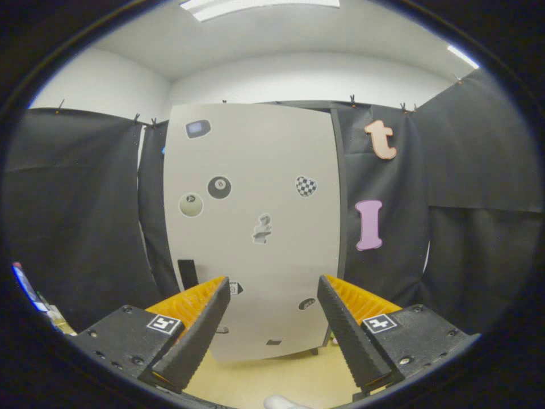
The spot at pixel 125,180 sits 911 millimeters from the camera.
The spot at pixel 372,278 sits 914 millimeters from the camera.
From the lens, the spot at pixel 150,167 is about 1023 millimeters away.
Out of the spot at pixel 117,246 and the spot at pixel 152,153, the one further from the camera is the spot at pixel 152,153.
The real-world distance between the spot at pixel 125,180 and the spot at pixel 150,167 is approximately 198 millimeters.
